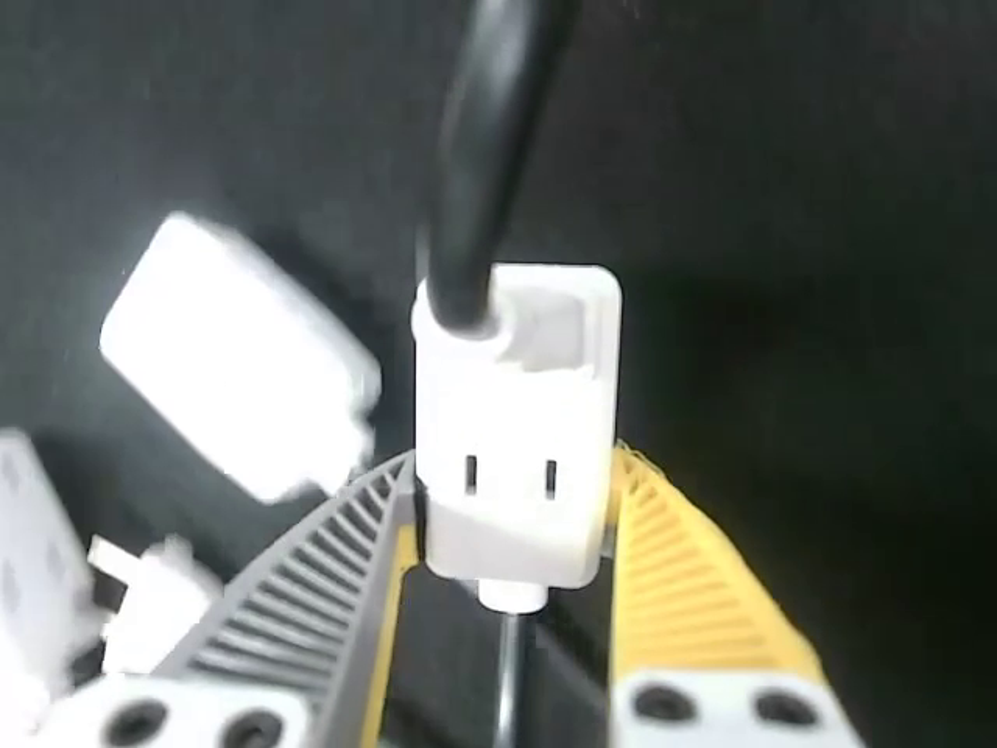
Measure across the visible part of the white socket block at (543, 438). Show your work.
Physical size ≈ 3.0 cm
Edges: (416, 438), (612, 438)
Size in pixels = 612 - 416 = 196 px
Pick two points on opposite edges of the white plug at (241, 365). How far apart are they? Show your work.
Physical size ≈ 3.7 cm
Edges: (182, 433), (306, 293)
Size in pixels = √((306 - 182)² + (433 - 293)²) = 187 px
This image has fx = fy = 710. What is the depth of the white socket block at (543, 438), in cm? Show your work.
Distance = focal length × physical size / size in pixels = 710 × 3.0 / 196 = 10.9 cm
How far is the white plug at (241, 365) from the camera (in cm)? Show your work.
Distance = focal length × physical size / size in pixels = 710 × 3.7 / 187 = 14.0 cm
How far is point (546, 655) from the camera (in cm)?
13.2
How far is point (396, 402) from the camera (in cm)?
13.7
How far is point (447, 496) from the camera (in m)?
0.11
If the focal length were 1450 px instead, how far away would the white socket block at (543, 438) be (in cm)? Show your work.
Distance = focal length × physical size / size in pixels = 1450 × 3.0 / 196 = 22.2 cm
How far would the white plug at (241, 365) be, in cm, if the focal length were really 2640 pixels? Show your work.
Distance = focal length × physical size / size in pixels = 2640 × 3.7 / 187 = 52.2 cm
